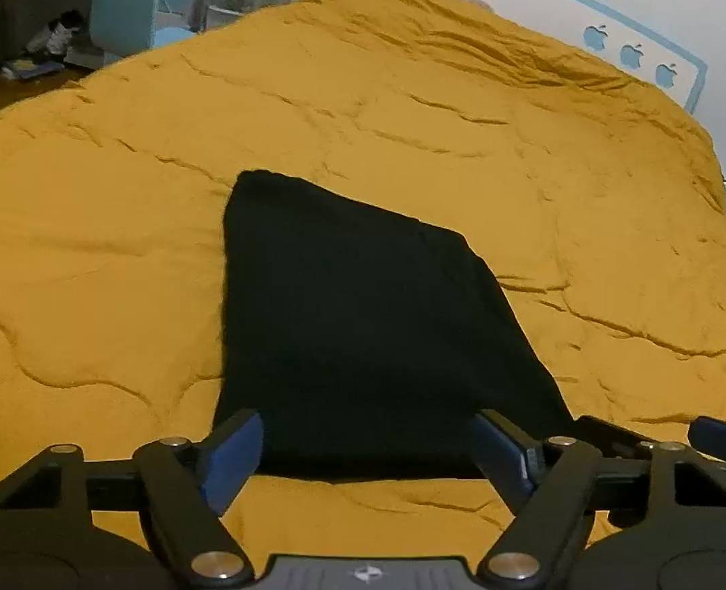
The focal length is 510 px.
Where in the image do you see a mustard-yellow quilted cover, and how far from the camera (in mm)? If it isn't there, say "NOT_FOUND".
(61,267), 338 mm
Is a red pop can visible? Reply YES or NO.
NO.
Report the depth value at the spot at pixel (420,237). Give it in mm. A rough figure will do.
527
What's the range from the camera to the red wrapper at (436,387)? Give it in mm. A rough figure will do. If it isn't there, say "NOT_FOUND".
NOT_FOUND
